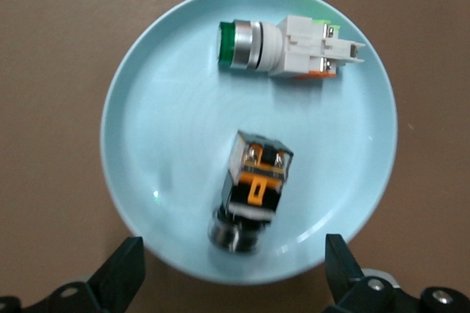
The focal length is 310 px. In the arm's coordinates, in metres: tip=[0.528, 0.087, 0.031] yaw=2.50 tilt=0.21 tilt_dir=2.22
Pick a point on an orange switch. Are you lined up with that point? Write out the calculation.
Orange switch: at (255, 186)
Spot straight below the gripper: (234, 232)
Offset right in the picture: about 0.012 m
Offset up in the picture: about 0.028 m
Picture right, in the arm's axes = (cos(yaw), sin(yaw)) = (cos(2.50), sin(2.50)) = (-0.801, 0.598)
Picture up, in the arm's axes = (-sin(yaw), cos(yaw)) = (-0.598, -0.801)
Move = offset right * picture right + offset up * picture up = 0.012 * (-0.801, 0.598) + 0.028 * (-0.598, -0.801) = (-0.026, -0.015) m
Target = tip + move = (0.528, 0.087) + (-0.026, -0.015) = (0.502, 0.072) m
Distance to move = sqrt((-0.026)^2 + (-0.015)^2) = 0.030 m
Lined up (within 0.02 m)? 0.030 >= 0.02, so no
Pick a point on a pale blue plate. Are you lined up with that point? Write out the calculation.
Pale blue plate: at (166, 131)
Spot straight below the gripper: (234, 232)
Offset right in the picture: about -0.036 m
Offset up in the picture: about 0.055 m
Picture right, in the arm's axes = (cos(yaw), sin(yaw)) = (cos(2.50), sin(2.50)) = (-0.801, 0.598)
Picture up, in the arm's axes = (-sin(yaw), cos(yaw)) = (-0.598, -0.801)
Move = offset right * picture right + offset up * picture up = -0.036 * (-0.801, 0.598) + 0.055 * (-0.598, -0.801) = (-0.004, -0.066) m
Target = tip + move = (0.528, 0.087) + (-0.004, -0.066) = (0.524, 0.021) m
Distance to move = sqrt((-0.004)^2 + (-0.066)^2) = 0.066 m
Lined up (within 0.02 m)? 0.066 >= 0.02, so no
